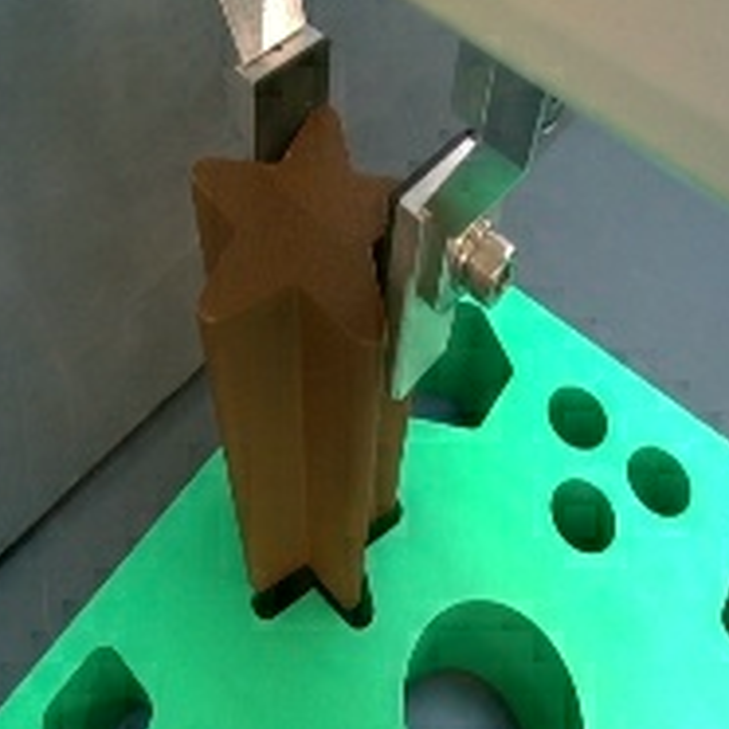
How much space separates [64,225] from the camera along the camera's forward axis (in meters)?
0.251

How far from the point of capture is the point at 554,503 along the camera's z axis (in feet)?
0.741

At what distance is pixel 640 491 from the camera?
0.244 metres

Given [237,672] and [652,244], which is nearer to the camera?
[237,672]

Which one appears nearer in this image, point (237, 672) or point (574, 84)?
point (574, 84)

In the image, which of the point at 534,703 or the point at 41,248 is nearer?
the point at 534,703

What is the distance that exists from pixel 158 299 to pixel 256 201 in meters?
0.164

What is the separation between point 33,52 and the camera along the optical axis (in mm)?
241

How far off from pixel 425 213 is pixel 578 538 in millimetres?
162

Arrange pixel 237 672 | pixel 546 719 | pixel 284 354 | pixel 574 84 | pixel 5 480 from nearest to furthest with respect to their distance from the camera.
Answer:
pixel 574 84 < pixel 284 354 < pixel 237 672 < pixel 546 719 < pixel 5 480

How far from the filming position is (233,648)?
18.5 centimetres

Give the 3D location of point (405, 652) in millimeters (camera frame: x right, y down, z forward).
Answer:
(13, 67, 189)

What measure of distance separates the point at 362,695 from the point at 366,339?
0.104 meters

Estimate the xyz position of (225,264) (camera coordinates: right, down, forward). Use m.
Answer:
(-0.028, -0.015, 0.120)

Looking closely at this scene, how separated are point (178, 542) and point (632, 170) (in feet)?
1.068

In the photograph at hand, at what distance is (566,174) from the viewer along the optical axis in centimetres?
38.8

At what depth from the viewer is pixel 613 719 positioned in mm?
185

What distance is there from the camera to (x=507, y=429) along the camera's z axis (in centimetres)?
23.3

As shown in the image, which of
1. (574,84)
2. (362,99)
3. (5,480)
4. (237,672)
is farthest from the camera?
(362,99)

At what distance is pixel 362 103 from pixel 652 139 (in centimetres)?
29.7

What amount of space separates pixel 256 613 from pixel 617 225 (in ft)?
0.914

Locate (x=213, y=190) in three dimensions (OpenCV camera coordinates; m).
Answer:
(-0.032, -0.028, 0.130)

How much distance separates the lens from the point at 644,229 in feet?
1.212
